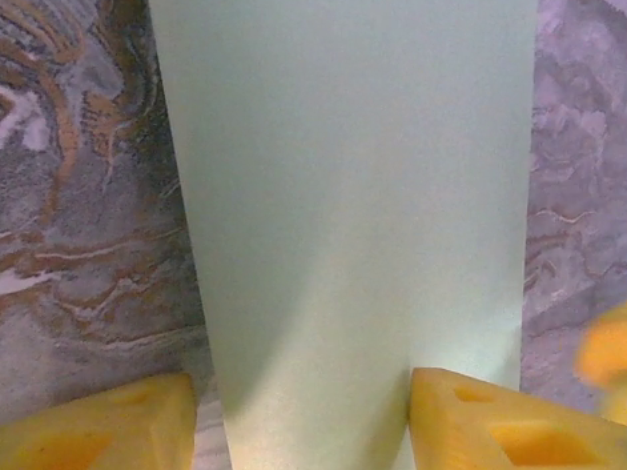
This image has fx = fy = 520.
Operator: Determine the additional camera distance of the point at (579, 115) over the point at (466, 164). A rough figure will do.
Robot: The camera's distance to the point at (579, 115) is greater than its distance to the point at (466, 164) by 3 cm.
Operator: Determine the additional camera distance of the point at (514, 83) over the point at (124, 466). A rough figure will do.
Robot: The camera's distance to the point at (514, 83) is greater than its distance to the point at (124, 466) by 5 cm.
Operator: Determine the additional camera distance of the point at (226, 357) over the point at (100, 458). A rough figure will do.
Robot: The camera's distance to the point at (226, 357) is greater than its distance to the point at (100, 458) by 3 cm.
Operator: Roughly how far is the point at (466, 164) from the point at (124, 466) in the actual scene? A rough figure will do.
Robot: The point at (466, 164) and the point at (124, 466) are 8 cm apart.
Operator: Where along the depth axis is the point at (155, 344), counting from the camera? A rough figure will do.
Robot: The distance from the camera to the point at (155, 344) is 9 cm.
